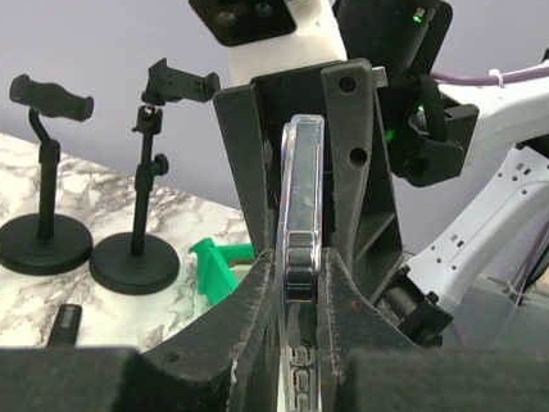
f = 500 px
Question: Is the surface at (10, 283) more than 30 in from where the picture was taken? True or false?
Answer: false

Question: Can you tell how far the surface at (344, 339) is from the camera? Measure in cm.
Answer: 8.2 cm, roughly.

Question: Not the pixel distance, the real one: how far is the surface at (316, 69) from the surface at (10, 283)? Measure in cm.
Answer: Estimated: 51.9 cm.

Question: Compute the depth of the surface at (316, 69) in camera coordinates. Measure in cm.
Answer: 23.4 cm from the camera.

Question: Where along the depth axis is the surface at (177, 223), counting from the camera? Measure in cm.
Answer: Looks like 78.9 cm.

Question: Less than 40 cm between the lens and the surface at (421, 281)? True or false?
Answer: false

